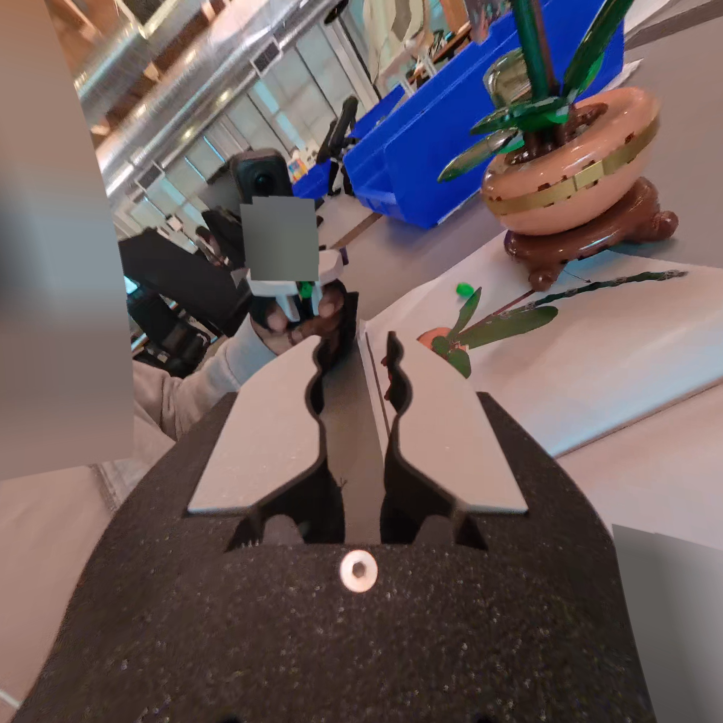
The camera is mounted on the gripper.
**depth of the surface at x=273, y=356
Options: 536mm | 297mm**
297mm

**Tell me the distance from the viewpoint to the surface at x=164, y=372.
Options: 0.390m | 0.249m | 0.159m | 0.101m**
0.390m

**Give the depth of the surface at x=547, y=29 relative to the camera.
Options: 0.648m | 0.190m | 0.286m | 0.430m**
0.286m

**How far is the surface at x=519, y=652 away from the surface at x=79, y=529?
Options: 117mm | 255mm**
255mm

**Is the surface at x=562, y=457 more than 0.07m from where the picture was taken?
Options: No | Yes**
Yes

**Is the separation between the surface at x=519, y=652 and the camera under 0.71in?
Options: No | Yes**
No

